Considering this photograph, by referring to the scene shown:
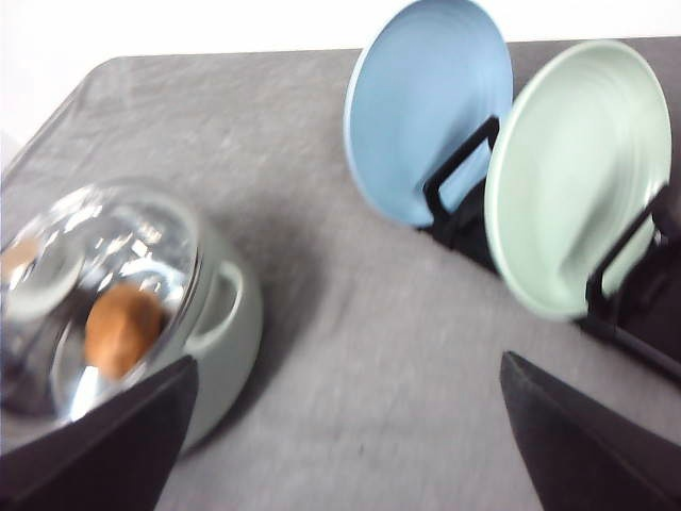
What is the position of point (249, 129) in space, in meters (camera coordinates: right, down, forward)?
(-0.146, -0.182, 0.702)

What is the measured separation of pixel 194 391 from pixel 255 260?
0.442m

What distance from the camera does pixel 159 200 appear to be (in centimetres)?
45.1

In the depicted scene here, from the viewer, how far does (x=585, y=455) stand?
8.9 centimetres

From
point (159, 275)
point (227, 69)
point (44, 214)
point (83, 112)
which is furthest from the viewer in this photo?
point (83, 112)

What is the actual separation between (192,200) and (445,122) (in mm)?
355

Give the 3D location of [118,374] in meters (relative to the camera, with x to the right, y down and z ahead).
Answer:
(-0.203, 0.105, 0.425)

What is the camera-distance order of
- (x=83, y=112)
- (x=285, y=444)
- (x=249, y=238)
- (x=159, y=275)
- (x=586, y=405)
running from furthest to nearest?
(x=83, y=112) > (x=249, y=238) > (x=159, y=275) > (x=285, y=444) > (x=586, y=405)

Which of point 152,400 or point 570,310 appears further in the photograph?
point 570,310

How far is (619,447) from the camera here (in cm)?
8.0

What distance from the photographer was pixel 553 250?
15.33 inches

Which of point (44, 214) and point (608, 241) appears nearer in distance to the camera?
point (608, 241)

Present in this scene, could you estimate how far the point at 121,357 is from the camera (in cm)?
42.0

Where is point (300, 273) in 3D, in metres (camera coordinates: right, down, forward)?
(-0.054, 0.021, 0.529)

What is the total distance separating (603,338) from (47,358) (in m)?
0.516

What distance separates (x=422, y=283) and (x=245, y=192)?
280 mm

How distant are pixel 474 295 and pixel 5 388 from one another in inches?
16.72

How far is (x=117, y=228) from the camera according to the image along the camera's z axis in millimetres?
482

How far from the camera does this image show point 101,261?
500 millimetres

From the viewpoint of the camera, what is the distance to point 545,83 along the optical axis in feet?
1.064

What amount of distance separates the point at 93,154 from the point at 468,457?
0.723 m

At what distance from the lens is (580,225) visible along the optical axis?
39.8cm

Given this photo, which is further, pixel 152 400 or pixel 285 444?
pixel 285 444
